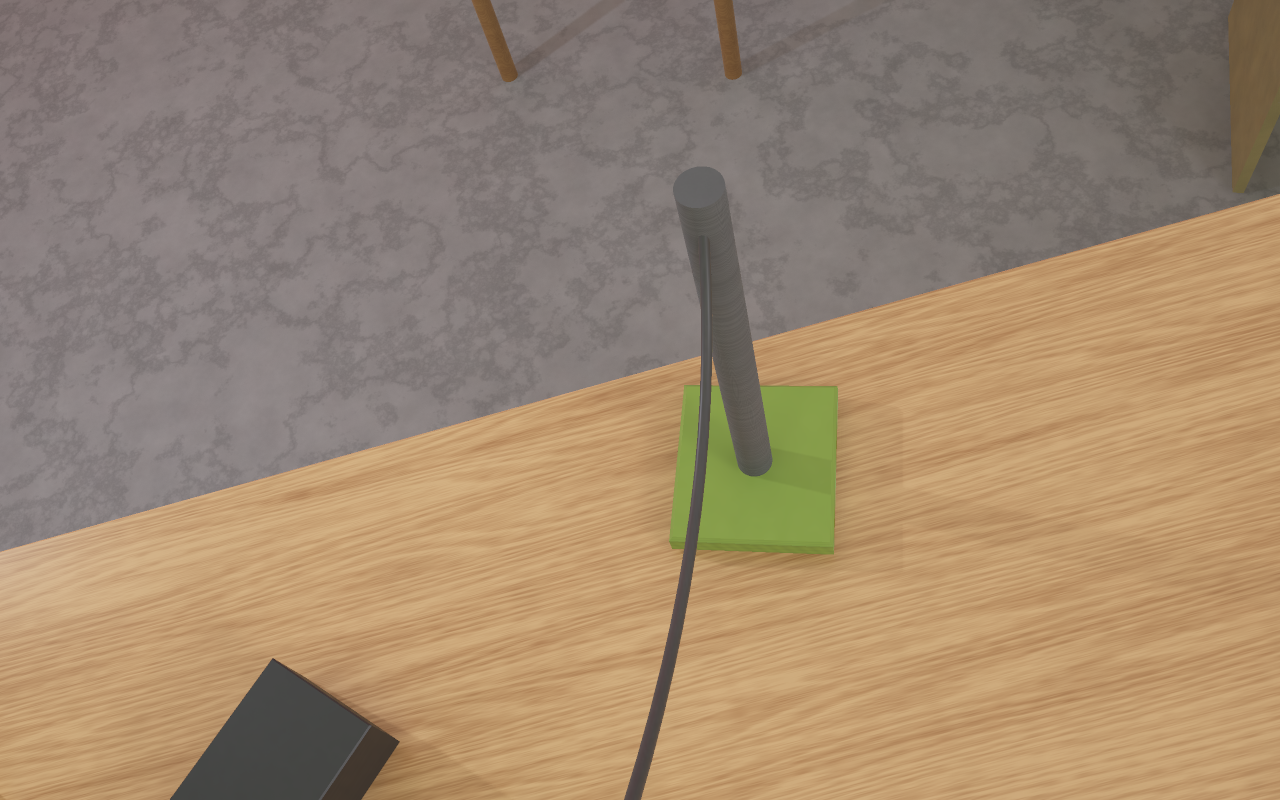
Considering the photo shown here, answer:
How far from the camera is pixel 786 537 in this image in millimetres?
580

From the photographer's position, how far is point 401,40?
77.95 inches

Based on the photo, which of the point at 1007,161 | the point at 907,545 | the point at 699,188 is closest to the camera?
the point at 699,188

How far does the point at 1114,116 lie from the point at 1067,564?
1273 millimetres

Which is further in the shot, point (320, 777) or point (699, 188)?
point (320, 777)

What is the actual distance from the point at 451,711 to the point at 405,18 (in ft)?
5.526

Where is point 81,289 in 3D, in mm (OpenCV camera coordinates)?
(-912, -180, 1833)

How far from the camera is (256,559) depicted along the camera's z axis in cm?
64.6

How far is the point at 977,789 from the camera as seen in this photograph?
52.1cm

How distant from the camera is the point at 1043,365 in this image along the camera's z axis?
61.7 centimetres

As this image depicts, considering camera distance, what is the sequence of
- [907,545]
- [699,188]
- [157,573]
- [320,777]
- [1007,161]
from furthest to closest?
[1007,161] > [157,573] > [907,545] > [320,777] > [699,188]

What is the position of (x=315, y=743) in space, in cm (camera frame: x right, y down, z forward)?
(-15.8, 16.7, 54.6)

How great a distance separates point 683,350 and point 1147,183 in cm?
69.0

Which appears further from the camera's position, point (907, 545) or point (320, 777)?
point (907, 545)

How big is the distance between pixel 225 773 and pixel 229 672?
0.260 feet

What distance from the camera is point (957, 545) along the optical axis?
0.577 metres

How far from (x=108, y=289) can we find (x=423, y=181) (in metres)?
0.542

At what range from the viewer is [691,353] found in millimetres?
1571

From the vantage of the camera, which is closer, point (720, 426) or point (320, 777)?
point (320, 777)

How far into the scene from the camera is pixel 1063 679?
21.16 inches

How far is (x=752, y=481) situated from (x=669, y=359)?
98.0 centimetres

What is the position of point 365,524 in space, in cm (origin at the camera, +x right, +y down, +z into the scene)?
(-15.7, 7.1, 64.4)

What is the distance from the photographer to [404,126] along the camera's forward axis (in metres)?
1.879
